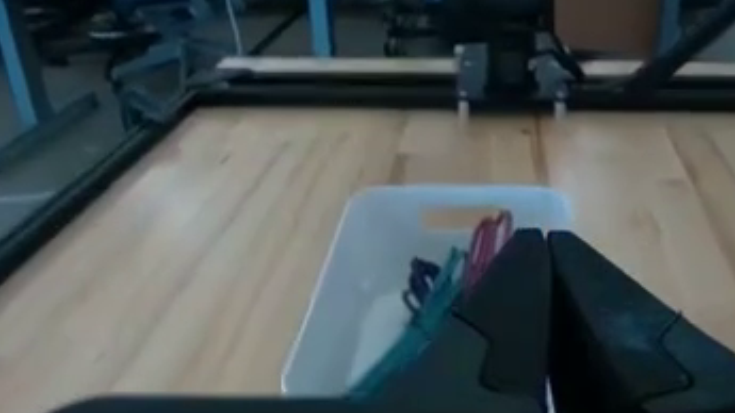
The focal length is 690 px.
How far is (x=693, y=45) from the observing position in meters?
0.702

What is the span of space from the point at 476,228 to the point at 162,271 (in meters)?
0.246

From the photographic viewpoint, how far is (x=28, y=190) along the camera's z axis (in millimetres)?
2738

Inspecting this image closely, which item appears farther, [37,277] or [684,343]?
[37,277]

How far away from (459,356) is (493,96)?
721 mm

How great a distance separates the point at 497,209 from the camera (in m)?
0.426

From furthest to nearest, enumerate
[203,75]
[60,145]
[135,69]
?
[135,69] > [60,145] > [203,75]

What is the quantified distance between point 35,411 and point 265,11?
13.165 feet

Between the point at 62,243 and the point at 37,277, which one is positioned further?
the point at 62,243

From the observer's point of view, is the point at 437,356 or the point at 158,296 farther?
the point at 158,296

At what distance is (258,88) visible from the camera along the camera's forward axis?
0.839m

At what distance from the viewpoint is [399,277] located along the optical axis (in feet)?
1.537

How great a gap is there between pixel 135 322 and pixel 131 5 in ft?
11.721

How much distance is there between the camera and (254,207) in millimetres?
617

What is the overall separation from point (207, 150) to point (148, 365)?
318mm

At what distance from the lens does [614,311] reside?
7.4 cm

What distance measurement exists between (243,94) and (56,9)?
3.604 meters

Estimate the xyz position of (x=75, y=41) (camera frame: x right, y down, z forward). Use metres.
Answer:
(-1.516, -0.885, 3.905)

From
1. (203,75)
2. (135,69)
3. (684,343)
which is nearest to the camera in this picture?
(684,343)

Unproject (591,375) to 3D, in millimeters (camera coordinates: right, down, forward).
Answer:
(25, 19, 74)

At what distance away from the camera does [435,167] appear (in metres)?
0.660

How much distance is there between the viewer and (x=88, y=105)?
3.387 meters

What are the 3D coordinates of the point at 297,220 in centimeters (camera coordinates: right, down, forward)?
(-5.5, 1.0, 59.2)
